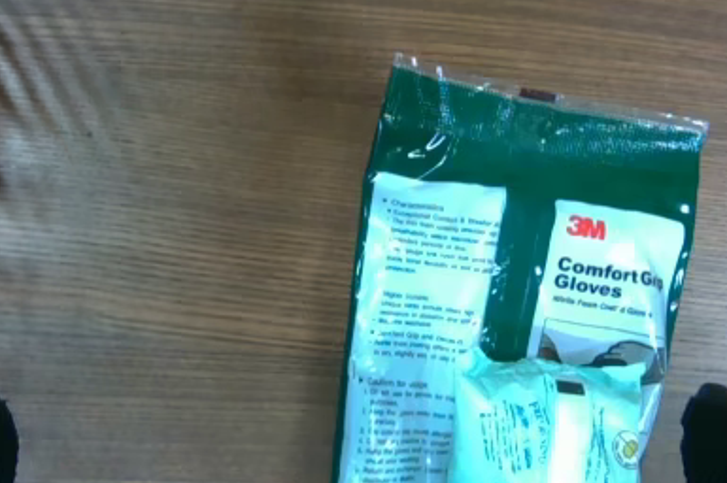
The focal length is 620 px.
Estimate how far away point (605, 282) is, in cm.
23.8
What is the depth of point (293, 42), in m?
0.247
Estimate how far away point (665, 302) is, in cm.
24.4
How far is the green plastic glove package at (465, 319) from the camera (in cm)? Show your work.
Physical span ≈ 12.8 cm
Edge pixels: (353, 297), (668, 359)
Apparent span = √((668 - 353)² + (359 - 297)²) = 321 px
Distance = focal length · physical span / apparent span = 620 · 12.8 / 321 = 24.7 cm
